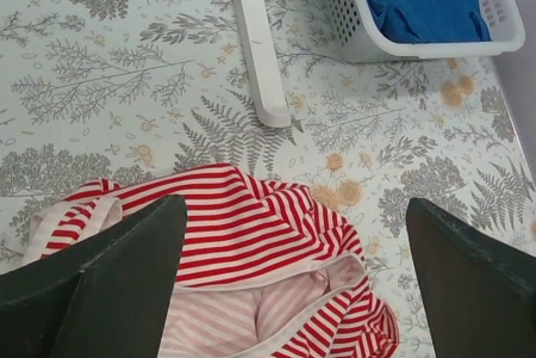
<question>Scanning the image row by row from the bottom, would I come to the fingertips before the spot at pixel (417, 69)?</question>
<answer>Yes.</answer>
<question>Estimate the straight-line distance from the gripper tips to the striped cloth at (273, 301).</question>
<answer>The striped cloth at (273, 301) is 271 mm away.</answer>
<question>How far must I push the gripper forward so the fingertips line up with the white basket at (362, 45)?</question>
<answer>Roughly 345 mm ahead of the tips.</answer>
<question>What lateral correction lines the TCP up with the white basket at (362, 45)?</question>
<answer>Best guess: 71 mm to the right.</answer>
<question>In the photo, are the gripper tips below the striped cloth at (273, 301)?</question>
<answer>No.</answer>
